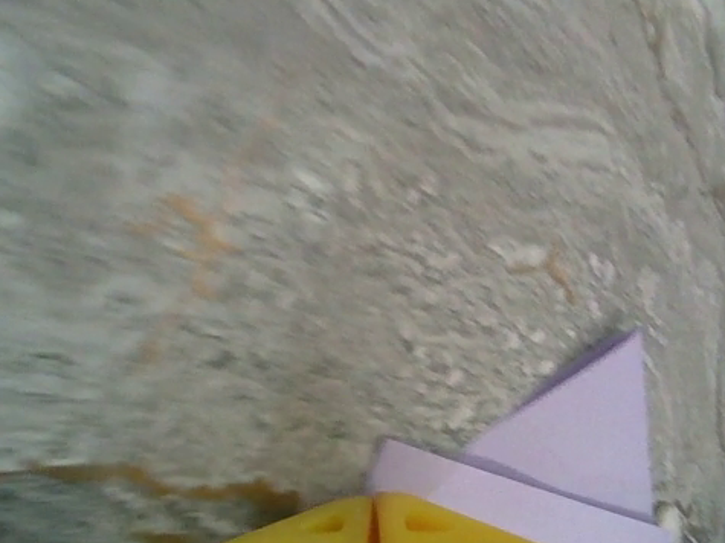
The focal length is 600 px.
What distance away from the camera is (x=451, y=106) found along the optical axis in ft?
0.295

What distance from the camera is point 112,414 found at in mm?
68

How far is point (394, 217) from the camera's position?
87mm

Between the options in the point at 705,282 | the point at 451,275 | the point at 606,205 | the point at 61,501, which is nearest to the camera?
the point at 61,501

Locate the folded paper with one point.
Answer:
[583,440]

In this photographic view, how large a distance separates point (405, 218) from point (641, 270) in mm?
67

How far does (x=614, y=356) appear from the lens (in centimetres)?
12.6

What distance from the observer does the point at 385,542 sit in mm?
71

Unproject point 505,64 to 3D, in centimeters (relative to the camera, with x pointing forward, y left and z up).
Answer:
(9.5, -2.2, 3.2)

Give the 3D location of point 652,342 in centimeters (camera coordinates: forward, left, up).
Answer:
(13.5, -6.6, -1.6)

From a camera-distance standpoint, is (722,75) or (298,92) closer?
(298,92)

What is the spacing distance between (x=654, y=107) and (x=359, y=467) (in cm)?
9.1

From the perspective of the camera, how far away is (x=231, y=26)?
0.069 m

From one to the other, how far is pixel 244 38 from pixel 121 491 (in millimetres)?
55

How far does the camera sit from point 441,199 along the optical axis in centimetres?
9.2

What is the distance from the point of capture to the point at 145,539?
0.072 m

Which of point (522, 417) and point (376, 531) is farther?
point (522, 417)
